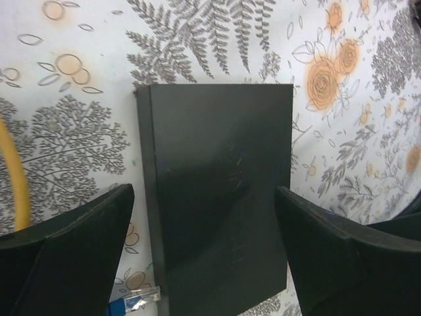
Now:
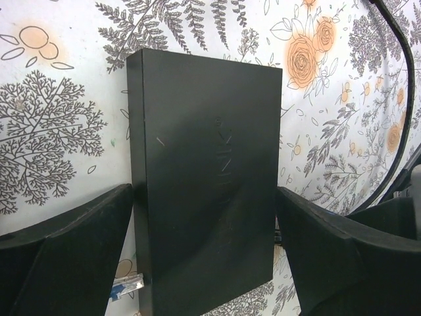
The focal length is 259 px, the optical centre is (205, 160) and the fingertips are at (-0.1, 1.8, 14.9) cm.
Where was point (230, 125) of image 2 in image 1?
[240, 146]
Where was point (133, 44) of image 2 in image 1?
[158, 69]
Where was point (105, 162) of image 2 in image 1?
[126, 180]
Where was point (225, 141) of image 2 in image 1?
[235, 163]
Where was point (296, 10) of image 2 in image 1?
[319, 33]
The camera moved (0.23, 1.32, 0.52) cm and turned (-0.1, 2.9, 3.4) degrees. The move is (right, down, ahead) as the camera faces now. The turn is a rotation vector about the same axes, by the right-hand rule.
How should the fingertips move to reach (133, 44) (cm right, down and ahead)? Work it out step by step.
Same point in image 1: (158, 69)
Lens distortion: small
With the camera's turn undone = (158, 69) rotated by (0.1, -2.9, -3.4) degrees = (139, 71)
Parallax in y = 71 - 44 = 27 px
Pixels from centre = 71 - 160 = -89 px
Depth = (focal length * move down - pixels from centre * move ahead) / parallax = (259 * 1.32 - (-89) * 0.52) / 27 = (341.88 - (-46.28)) / 27 = 388.16 / 27 = 14.4 cm
Right of the camera = (x - centre x) * depth / focal length = (133 - 205) * 14.4 / 259 = -4.0 cm
Down from the camera = (y - centre y) * depth / focal length = (44 - 160) * 14.4 / 259 = -6.4 cm
From the fingertips = (right, down, depth) - fingertips = (-4.0, -6.4, 14.4) - (-0.1, 1.8, 14.9) = (-3.9, -8.2, -0.5) cm
Between the fingers? no
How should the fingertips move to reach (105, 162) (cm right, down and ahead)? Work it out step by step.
Same point in image 1: (126, 180)
Lens distortion: small
With the camera's turn undone = (126, 180) rotated by (0.1, -2.9, -3.4) degrees = (113, 185)
Parallax in y = 185 - 162 = 23 px
Pixels from centre = 185 - 160 = 25 px
Depth = (focal length * move down - pixels from centre * move ahead) / parallax = (259 * 1.32 - 25 * 0.52) / 23 = (341.88 - 13) / 23 = 328.88 / 23 = 14.3 cm
Right of the camera = (x - centre x) * depth / focal length = (105 - 205) * 14.3 / 259 = -5.5 cm
Down from the camera = (y - centre y) * depth / focal length = (162 - 160) * 14.3 / 259 = 0.1 cm
From the fingertips = (right, down, depth) - fingertips = (-5.5, 0.1, 14.3) - (-0.1, 1.8, 14.9) = (-5.4, -1.7, -0.6) cm
Between the fingers? no
